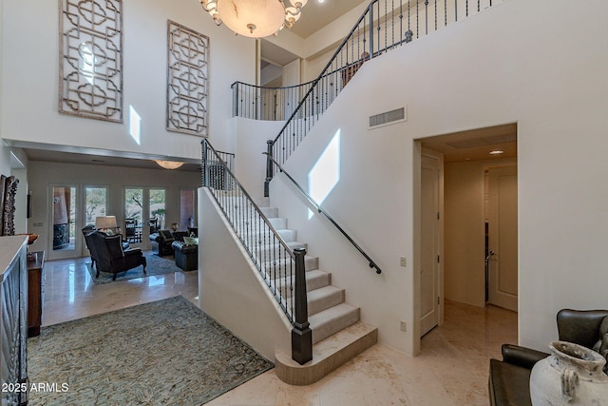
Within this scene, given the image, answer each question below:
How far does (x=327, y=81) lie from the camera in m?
6.48

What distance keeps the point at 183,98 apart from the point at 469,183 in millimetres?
5996

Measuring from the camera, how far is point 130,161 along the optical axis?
8383 mm

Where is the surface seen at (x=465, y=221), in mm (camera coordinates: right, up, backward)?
(2948, -329, -4789)

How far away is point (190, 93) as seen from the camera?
5.82 meters

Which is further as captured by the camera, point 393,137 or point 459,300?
point 459,300

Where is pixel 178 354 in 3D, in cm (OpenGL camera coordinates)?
(-151, -182, -317)

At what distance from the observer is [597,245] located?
2.04 m

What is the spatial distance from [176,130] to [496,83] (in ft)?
18.0

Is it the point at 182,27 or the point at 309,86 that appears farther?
the point at 309,86

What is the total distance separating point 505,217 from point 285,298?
4.05 m

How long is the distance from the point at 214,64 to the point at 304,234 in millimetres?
4709

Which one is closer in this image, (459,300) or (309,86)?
(459,300)

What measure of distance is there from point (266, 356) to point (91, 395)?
168 centimetres

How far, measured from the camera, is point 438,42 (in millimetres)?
2920

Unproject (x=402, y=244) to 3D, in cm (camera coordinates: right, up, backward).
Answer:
(119, -51, -319)

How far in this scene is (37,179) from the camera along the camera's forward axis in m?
8.16

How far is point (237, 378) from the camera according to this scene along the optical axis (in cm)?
273

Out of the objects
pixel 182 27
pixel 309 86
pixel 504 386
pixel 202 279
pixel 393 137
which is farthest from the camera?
pixel 309 86

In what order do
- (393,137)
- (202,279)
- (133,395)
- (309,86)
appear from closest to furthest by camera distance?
1. (133,395)
2. (393,137)
3. (202,279)
4. (309,86)

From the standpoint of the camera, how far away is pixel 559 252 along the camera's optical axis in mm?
2199

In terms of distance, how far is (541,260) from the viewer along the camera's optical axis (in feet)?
7.49

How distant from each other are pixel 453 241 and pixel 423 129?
2.87m
